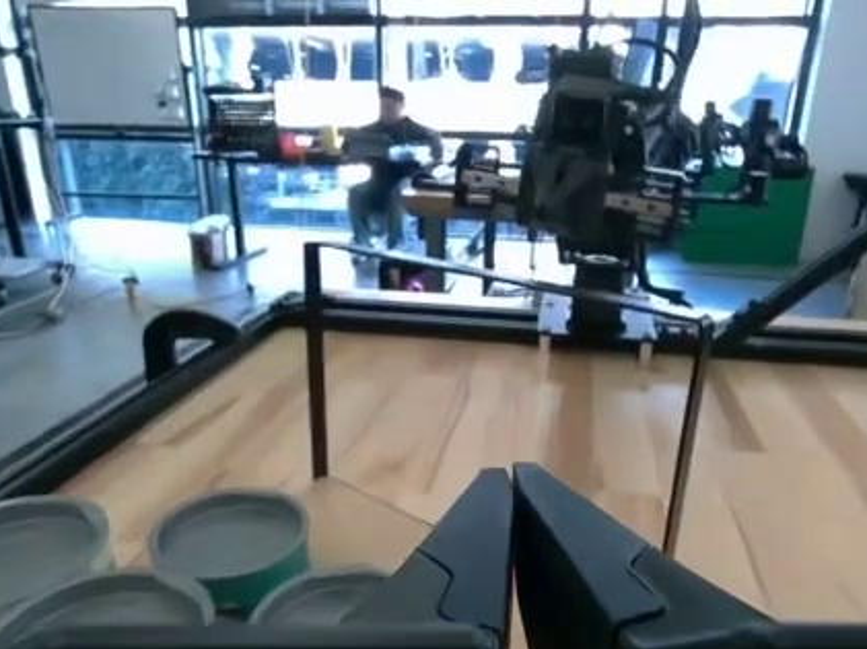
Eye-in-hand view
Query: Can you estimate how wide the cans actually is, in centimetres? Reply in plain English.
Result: I'd put it at 6.1 centimetres.
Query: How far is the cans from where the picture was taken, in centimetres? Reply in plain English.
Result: Its depth is about 28.2 centimetres.
